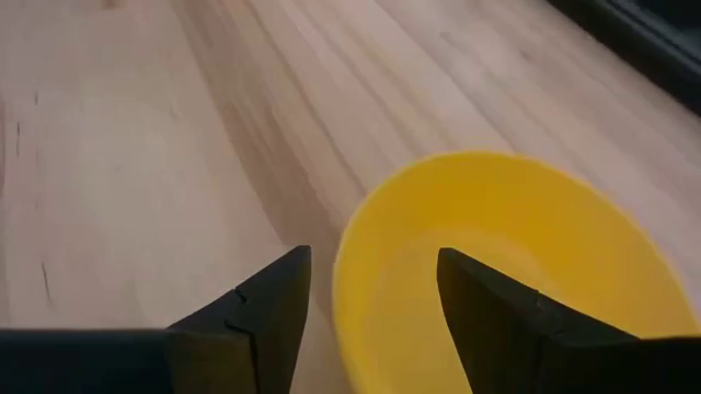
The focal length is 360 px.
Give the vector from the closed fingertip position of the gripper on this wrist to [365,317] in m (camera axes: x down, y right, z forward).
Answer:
(0.032, -0.003, 0.042)

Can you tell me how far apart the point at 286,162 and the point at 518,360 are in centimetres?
15.3

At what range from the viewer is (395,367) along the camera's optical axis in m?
0.143

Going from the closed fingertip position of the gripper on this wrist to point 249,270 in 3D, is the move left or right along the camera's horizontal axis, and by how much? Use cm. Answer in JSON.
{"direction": "left", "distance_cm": 5.5}

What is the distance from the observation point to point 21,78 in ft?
0.704

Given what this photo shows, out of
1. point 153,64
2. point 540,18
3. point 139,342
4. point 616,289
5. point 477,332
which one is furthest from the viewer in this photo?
point 540,18

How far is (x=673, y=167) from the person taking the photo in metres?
0.210

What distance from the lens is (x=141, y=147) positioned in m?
0.194

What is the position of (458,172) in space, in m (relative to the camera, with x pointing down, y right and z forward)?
(-0.012, 0.050, 0.159)

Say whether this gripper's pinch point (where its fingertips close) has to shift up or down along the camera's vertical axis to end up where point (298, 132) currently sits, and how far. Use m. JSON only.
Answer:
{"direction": "up", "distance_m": 0.057}

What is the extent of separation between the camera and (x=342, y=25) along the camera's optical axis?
25.8 cm

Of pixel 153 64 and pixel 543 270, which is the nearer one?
pixel 543 270

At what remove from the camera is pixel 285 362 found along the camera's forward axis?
0.262 feet

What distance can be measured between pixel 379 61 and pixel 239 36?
0.323 feet

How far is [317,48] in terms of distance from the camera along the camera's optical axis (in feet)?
0.798

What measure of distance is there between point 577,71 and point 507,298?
0.811 feet

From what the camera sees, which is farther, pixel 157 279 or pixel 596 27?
pixel 596 27

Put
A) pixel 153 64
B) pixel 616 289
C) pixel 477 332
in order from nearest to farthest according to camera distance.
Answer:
pixel 477 332 < pixel 616 289 < pixel 153 64

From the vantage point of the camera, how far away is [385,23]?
0.262 m

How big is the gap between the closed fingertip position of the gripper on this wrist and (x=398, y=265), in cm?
5.6

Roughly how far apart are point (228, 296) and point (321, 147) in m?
0.139

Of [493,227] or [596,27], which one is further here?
[596,27]

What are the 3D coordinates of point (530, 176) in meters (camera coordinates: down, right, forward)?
(-0.010, 0.081, 0.157)

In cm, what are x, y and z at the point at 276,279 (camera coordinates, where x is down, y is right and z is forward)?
(1.8, -1.6, 8.0)

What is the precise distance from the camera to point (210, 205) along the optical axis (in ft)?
0.587

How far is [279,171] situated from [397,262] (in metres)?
0.079

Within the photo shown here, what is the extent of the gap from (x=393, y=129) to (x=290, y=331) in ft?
0.502
